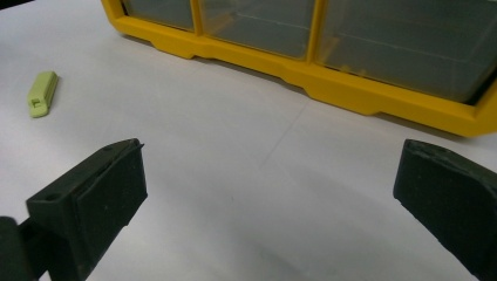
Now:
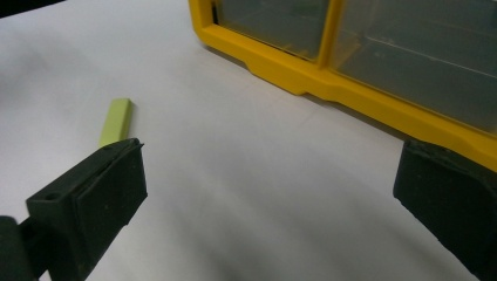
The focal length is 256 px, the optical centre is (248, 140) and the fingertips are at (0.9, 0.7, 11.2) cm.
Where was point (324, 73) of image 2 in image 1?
[200, 38]
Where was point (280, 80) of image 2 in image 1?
[175, 49]
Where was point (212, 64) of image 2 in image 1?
[126, 47]
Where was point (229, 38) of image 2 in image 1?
[138, 24]
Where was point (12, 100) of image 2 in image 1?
out of view
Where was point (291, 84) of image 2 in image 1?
[182, 51]
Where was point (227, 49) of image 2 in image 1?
[137, 33]
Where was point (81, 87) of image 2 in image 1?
[11, 71]
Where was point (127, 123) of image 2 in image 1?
[51, 89]
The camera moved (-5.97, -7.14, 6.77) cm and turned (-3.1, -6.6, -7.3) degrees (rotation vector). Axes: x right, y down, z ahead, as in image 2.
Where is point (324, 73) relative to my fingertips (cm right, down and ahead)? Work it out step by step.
Same point in image 1: (200, 38)
Lens distortion: small
With the camera's turn undone = (200, 38) rotated by (3.1, 6.6, 7.3) degrees = (243, 19)
Shift in x = 243 − 324 = -81 px
Pixels from centre = 243 − 248 = -5 px
Depth = (focal length × move right − pixels from centre × move ahead) / shift = (256 × (-5.97) − (-5) × 6.77) / (-81) = (-1528.32 − (-33.85)) / (-81) = -1494.47 / (-81) = 18.5 cm
Right of the camera = (x − centre x) × depth / focal length = (324 − 248) × 18.5 / 256 = 5.5 cm
Down from the camera = (y − centre y) × depth / focal length = (73 − 140) × 18.5 / 256 = -4.8 cm
Offset = (right, down, depth) − fingertips = (5.5, -4.8, 18.5) − (0.9, 0.7, 11.2) = (4.6, -5.5, 7.3) cm
Would closing now pinch that exact spot? no
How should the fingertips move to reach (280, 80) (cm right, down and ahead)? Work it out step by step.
Same point in image 1: (175, 49)
Lens distortion: small
With the camera's turn undone = (175, 49) rotated by (3.1, 6.6, 7.3) degrees = (218, 29)
Shift in x = 218 − 280 = -62 px
Pixels from centre = 218 − 248 = -30 px
Depth = (focal length × move right − pixels from centre × move ahead) / shift = (256 × (-5.97) − (-30) × 6.77) / (-62) = (-1528.32 − (-203.1)) / (-62) = -1325.22 / (-62) = 21.4 cm
Right of the camera = (x − centre x) × depth / focal length = (280 − 248) × 21.4 / 256 = 2.7 cm
Down from the camera = (y − centre y) × depth / focal length = (80 − 140) × 21.4 / 256 = -5.0 cm
Offset = (right, down, depth) − fingertips = (2.7, -5.0, 21.4) − (0.9, 0.7, 11.2) = (1.8, -5.7, 10.2) cm
Would closing now pinch that exact spot? no
